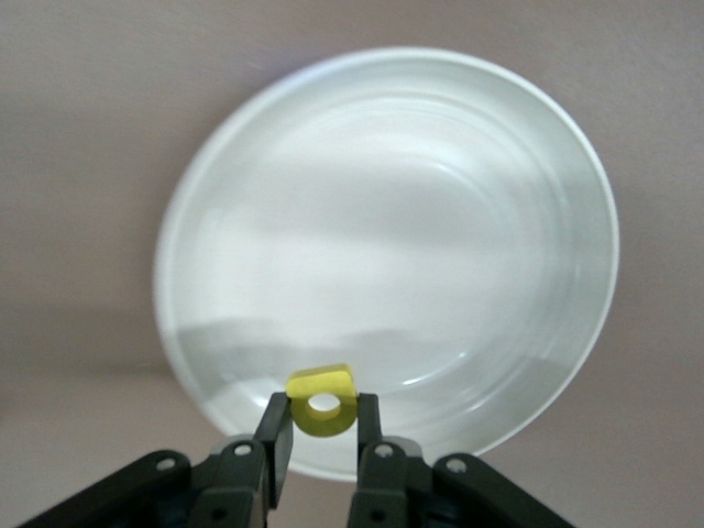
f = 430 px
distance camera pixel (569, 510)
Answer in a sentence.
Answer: Pixel (569, 510) has a depth from the camera of 27.8 centimeters.
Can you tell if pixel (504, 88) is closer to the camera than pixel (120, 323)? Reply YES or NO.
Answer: YES
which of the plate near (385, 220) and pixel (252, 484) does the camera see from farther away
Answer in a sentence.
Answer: Comparing how far the plate near (385, 220) and pixel (252, 484) are from the camera, the farther is the plate near (385, 220).
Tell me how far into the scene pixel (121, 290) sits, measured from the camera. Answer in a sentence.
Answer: Pixel (121, 290) is at a depth of 19.2 centimeters.
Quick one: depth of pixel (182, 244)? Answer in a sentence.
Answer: Pixel (182, 244) appears at a camera distance of 16.4 centimeters.
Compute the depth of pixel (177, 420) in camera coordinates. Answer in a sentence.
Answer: Measured from the camera, pixel (177, 420) is 21.9 centimeters away.
